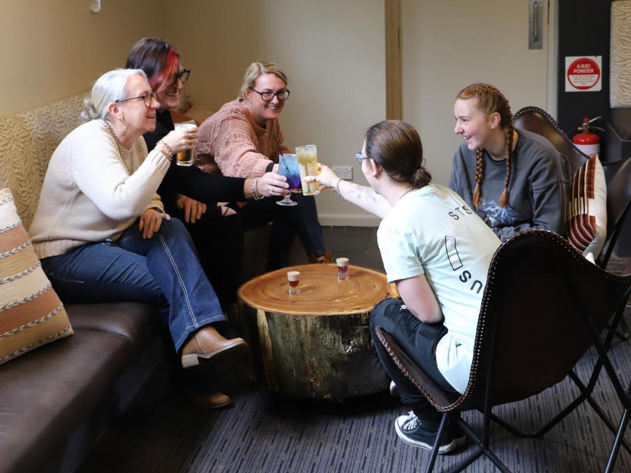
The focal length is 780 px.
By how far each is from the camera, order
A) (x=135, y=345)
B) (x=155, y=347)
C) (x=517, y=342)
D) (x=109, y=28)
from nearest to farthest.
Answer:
1. (x=517, y=342)
2. (x=135, y=345)
3. (x=155, y=347)
4. (x=109, y=28)

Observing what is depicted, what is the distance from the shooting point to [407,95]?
493 centimetres

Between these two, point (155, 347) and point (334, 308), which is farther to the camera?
point (155, 347)

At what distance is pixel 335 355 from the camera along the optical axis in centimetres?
244

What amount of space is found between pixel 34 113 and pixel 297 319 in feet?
4.70

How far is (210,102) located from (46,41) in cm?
146

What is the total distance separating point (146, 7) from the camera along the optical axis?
436 cm

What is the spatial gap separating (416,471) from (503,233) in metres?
0.93

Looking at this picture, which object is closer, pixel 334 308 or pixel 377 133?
pixel 377 133

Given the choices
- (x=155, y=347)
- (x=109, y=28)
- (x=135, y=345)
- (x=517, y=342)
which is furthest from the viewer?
(x=109, y=28)

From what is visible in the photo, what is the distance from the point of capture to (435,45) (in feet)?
15.8

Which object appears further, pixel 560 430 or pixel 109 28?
pixel 109 28

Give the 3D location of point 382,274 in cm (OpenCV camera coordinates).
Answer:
(24, 13, 275)

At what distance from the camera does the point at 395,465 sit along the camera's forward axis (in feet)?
7.37

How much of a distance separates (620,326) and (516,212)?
0.75 metres

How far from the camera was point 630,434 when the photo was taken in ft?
7.73

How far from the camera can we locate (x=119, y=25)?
4.01 m

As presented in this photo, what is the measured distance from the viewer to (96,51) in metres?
3.79

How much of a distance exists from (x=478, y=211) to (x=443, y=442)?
88cm

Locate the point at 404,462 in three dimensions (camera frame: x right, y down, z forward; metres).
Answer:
(0.26, 0.65, 2.26)

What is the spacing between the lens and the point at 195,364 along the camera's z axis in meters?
2.49

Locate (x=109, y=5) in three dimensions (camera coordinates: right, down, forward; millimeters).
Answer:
(-1037, -1159, 3902)

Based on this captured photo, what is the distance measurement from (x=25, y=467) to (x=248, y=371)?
1087mm
